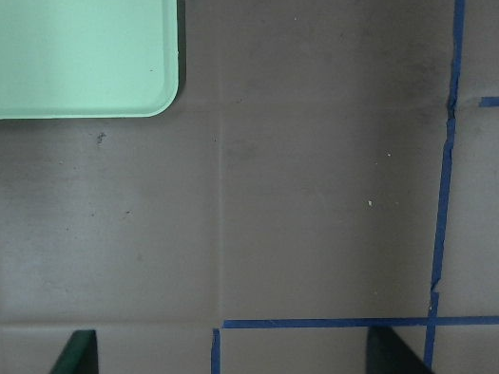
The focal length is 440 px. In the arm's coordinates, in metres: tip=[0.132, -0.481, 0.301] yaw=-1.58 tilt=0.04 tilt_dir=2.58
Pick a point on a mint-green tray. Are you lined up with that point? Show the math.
Mint-green tray: pixel (3, 34)
Spot straight below the gripper: (215, 199)
Error right in the picture ≈ -0.204 m
Error up in the picture ≈ 0.167 m
Picture right, in the arm's axes = (cos(yaw), sin(yaw)) = (cos(-1.58), sin(-1.58)) = (-0.009, -1.000)
Picture up, in the arm's axes = (-sin(yaw), cos(yaw)) = (1.000, -0.009)
Move = error right * picture right + error up * picture up = -0.204 * (-0.009, -1.000) + 0.167 * (1.000, -0.009) = (0.169, 0.202) m
Target = tip + move = (0.132, -0.481) + (0.169, 0.202) = (0.301, -0.279) m
Distance to move = sqrt(0.169^2 + 0.202^2) = 0.263 m
Lined up (within 0.02 m)? 0.263 >= 0.02, so no
